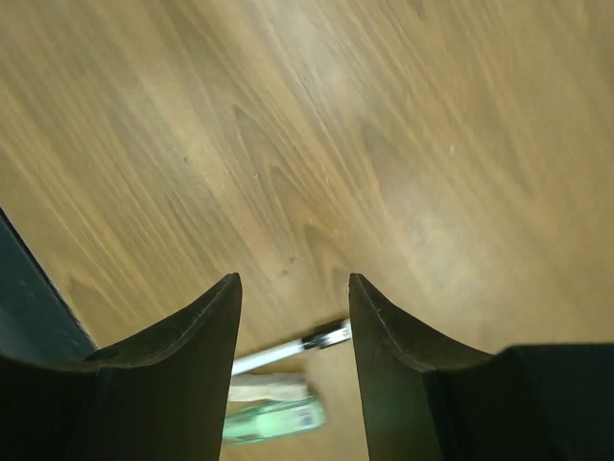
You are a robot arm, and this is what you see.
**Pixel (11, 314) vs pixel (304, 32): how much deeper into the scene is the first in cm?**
Roughly 4.5 centimeters.

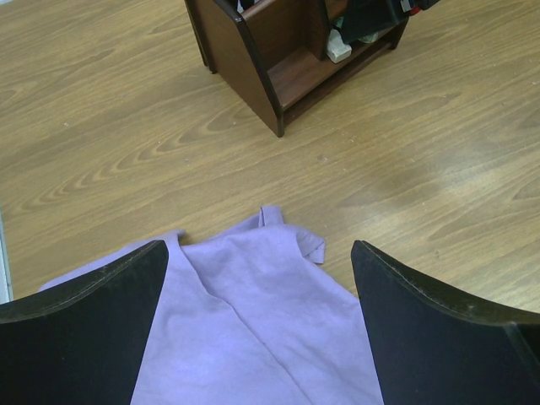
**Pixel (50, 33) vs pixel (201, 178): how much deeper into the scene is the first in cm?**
Roughly 7.7 centimeters.

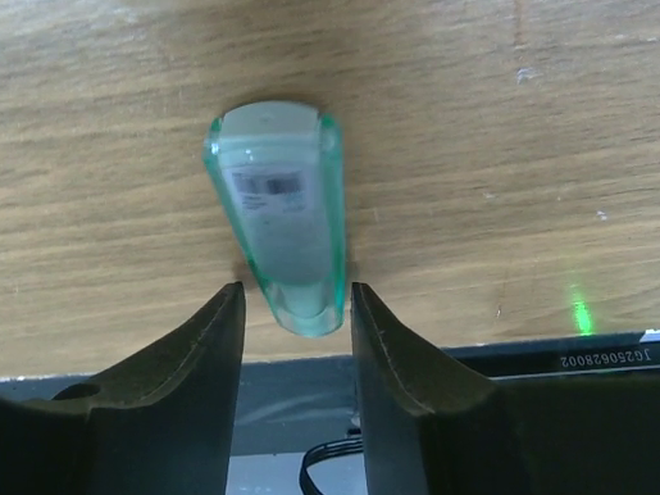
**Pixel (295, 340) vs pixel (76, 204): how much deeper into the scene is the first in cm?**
Roughly 6.5 centimeters.

